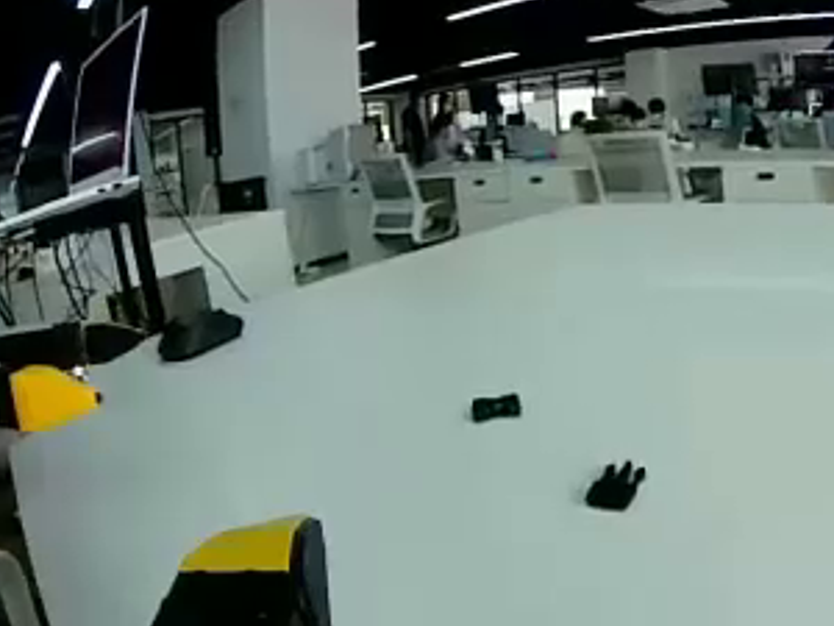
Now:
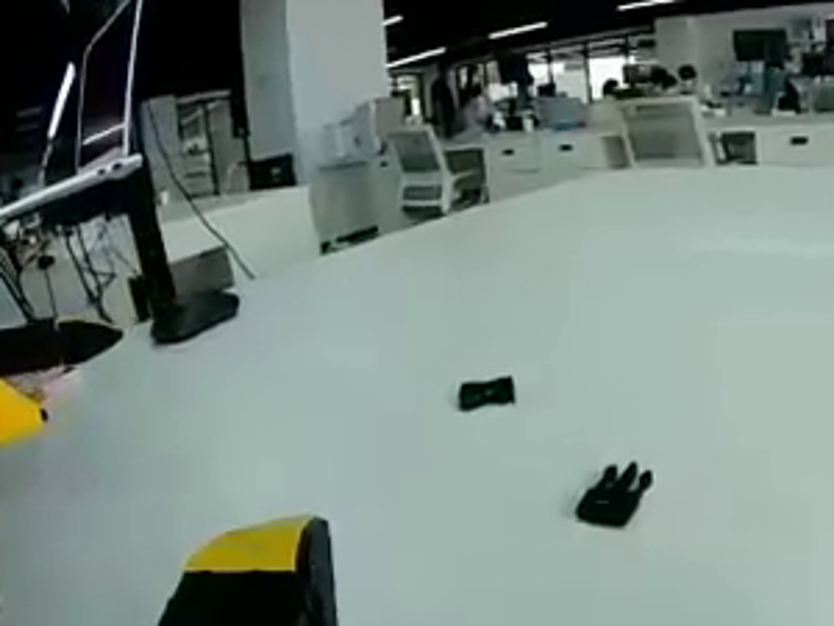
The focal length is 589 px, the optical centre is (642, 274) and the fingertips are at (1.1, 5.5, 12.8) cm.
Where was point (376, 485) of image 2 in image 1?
[386, 491]
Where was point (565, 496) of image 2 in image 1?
[569, 492]
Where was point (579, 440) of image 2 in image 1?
[580, 445]
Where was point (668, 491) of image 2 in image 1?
[659, 488]
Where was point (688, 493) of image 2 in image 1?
[680, 492]
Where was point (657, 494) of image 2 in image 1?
[648, 489]
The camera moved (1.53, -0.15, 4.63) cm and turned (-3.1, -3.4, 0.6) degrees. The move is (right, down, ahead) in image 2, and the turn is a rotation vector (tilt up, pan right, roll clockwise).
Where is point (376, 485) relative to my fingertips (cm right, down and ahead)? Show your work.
In image 1: (386, 491)
Lens distortion: too large to triangulate
Depth by eye ≈ 22.6 cm
Right of the camera ≈ -11.6 cm
Down from the camera ≈ 9.2 cm
Offset = (right, down, depth) − fingertips = (-11.6, 9.2, 22.6) − (1.1, 5.5, 12.8) = (-12.7, 3.7, 9.8) cm
Between the fingers? no
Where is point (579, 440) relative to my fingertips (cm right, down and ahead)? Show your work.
In image 1: (580, 445)
Lens distortion: small
Without the rotation = (580, 445) rotated by (3.1, 3.4, -0.6) degrees = (617, 411)
Disparity in x = 617 − 579 = 38 px
Pixels from centre = 617 − 642 = -25 px
Depth = (focal length × move right − pixels from centre × move ahead) / disparity = (589 × 1.53 − (-25) × 4.63) / 38 = (901.17 − (-115.75)) / 38 = 1016.92 / 38 = 26.8 cm
Right of the camera ≈ -2.9 cm
Down from the camera ≈ 7.8 cm
Offset = (right, down, depth) − fingertips = (-2.9, 7.8, 26.8) − (1.1, 5.5, 12.8) = (-4.0, 2.3, 14.0) cm
Between the fingers? no
